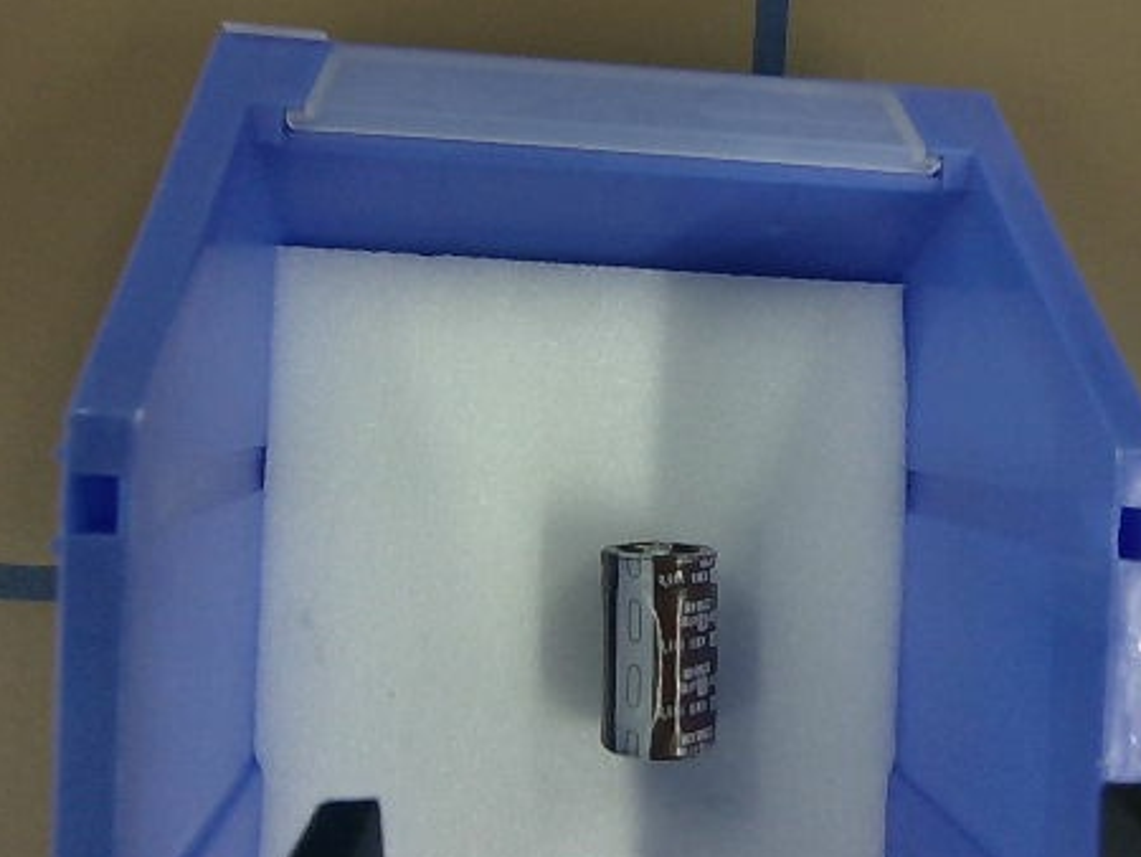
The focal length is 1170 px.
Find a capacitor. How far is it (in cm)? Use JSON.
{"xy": [657, 586], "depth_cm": 30.0}
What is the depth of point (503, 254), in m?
0.322
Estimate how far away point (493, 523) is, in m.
0.323
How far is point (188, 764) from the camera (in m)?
0.249
